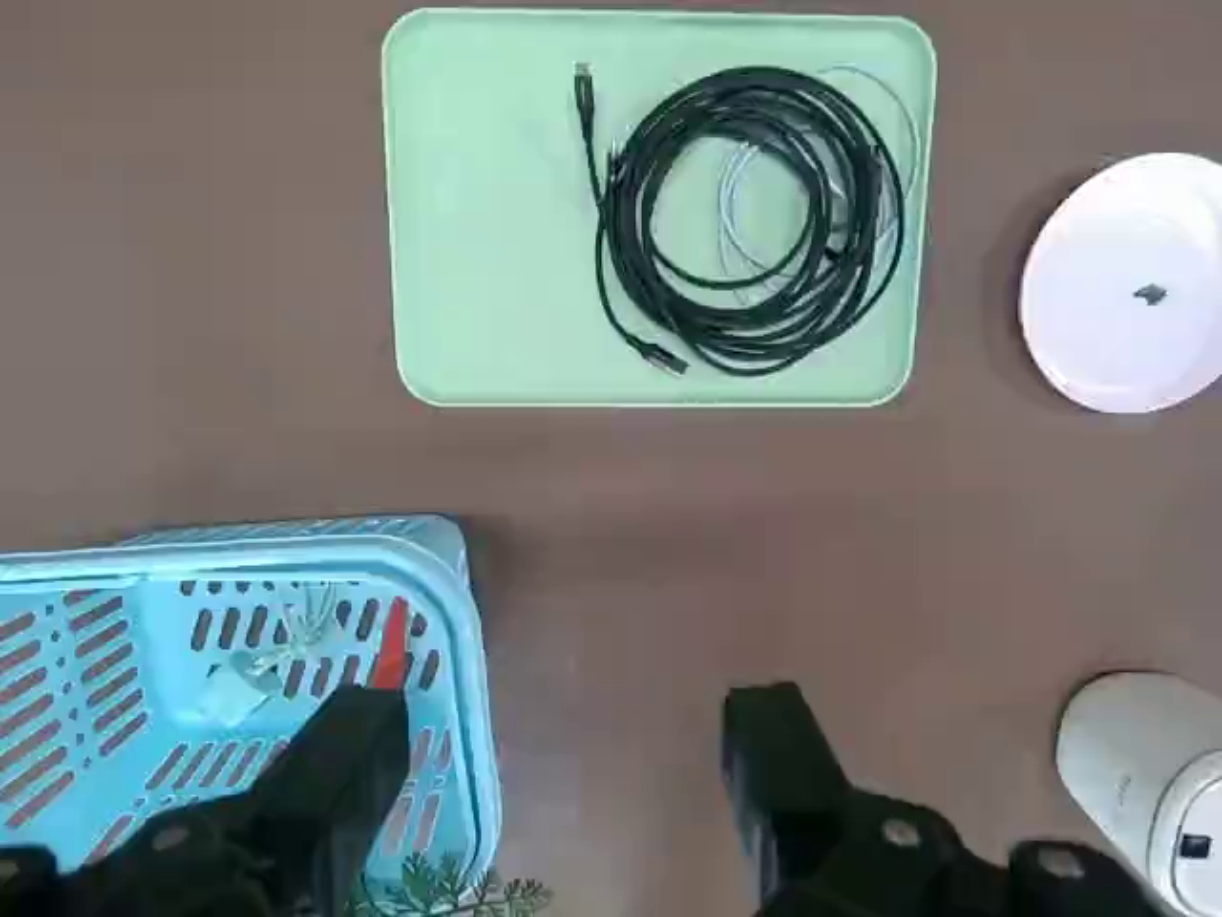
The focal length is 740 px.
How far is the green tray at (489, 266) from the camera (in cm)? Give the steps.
Real span ≈ 38.3 cm
Edge pixels: (388, 206), (927, 212)
Apparent span = √((927 − 388)² + (212 − 206)²) = 539 px
Depth = focal length × real span / apparent span = 740 × 38.3 / 539 = 52.6 cm
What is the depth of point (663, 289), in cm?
52.6
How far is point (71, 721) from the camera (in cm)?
50.2
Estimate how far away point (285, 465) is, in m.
0.554
